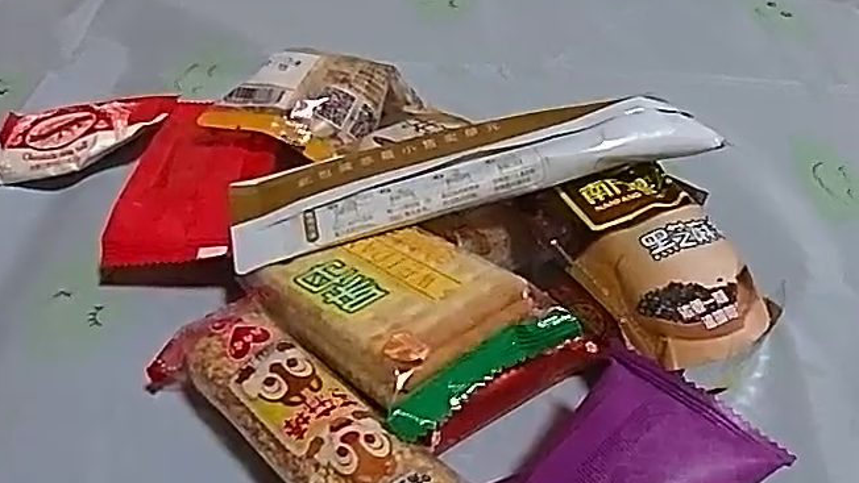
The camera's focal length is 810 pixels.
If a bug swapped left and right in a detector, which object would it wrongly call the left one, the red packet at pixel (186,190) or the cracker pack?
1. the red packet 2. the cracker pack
2. the cracker pack

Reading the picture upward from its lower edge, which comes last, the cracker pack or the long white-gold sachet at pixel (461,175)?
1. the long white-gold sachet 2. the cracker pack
1. the long white-gold sachet

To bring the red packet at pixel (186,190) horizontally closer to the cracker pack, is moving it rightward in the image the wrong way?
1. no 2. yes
1. no

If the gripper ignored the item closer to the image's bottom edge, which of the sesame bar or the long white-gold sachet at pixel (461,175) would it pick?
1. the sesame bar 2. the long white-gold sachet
2. the long white-gold sachet

